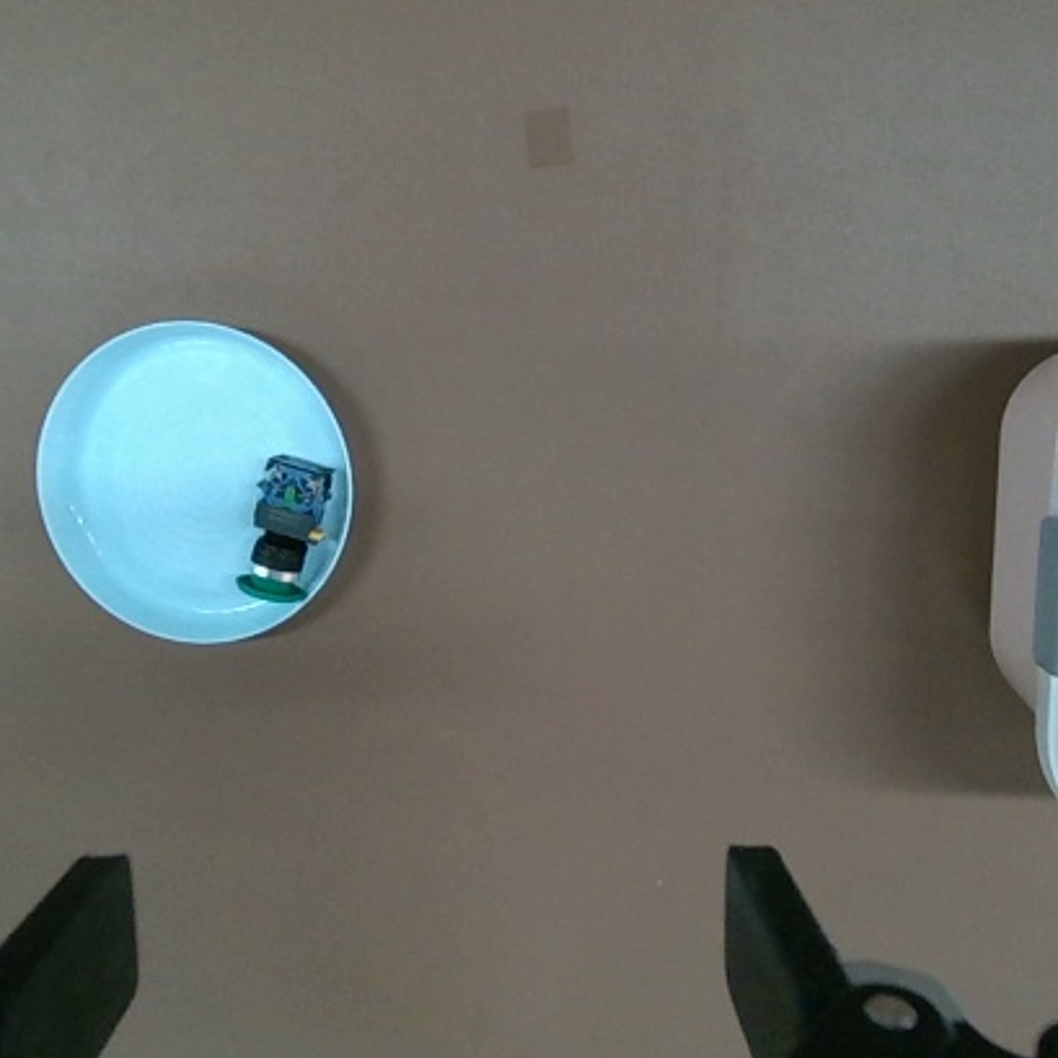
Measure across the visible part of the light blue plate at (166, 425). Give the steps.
Physical size ≈ 18.2 cm
Opposite edges: (86, 590), (303, 372)
Size in pixels = √((303 - 86)² + (590 - 372)²) = 308 px
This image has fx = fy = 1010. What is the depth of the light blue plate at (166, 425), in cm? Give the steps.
Depth = focal length × physical size / size in pixels = 1010 × 18.2 / 308 = 59.7 cm
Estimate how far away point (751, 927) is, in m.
0.131
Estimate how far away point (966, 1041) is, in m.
0.102
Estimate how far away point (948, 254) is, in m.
0.523
